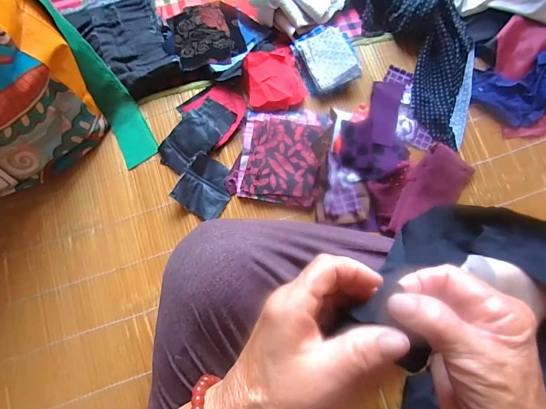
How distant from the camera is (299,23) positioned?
0.469 metres

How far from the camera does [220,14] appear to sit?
1.579 ft

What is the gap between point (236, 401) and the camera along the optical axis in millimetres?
178

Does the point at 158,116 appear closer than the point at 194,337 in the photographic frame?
No

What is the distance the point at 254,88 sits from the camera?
0.432 meters

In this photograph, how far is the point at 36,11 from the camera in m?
0.332

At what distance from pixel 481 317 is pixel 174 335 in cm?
22.5

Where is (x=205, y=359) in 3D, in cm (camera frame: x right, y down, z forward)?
(-5.6, 12.8, 26.4)

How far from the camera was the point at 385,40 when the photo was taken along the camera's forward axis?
0.473 meters

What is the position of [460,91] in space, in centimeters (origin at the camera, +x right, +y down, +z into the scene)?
(27.1, -16.4, 46.0)

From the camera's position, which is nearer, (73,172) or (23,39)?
(23,39)

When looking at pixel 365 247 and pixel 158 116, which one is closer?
pixel 365 247

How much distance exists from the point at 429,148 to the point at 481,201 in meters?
0.104

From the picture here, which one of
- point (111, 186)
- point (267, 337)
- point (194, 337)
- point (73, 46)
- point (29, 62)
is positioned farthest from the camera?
point (111, 186)

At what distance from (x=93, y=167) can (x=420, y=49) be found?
1.617 feet

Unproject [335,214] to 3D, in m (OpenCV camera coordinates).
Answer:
(0.082, 0.013, 0.420)

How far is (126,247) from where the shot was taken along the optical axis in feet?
1.395

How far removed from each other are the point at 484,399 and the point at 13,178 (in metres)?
0.509

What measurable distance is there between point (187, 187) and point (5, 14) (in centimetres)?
24.0

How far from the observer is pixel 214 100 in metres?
0.446

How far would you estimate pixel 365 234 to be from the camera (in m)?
0.363

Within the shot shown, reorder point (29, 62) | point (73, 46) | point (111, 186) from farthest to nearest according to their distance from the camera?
point (111, 186) → point (73, 46) → point (29, 62)

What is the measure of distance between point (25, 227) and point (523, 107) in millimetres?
706
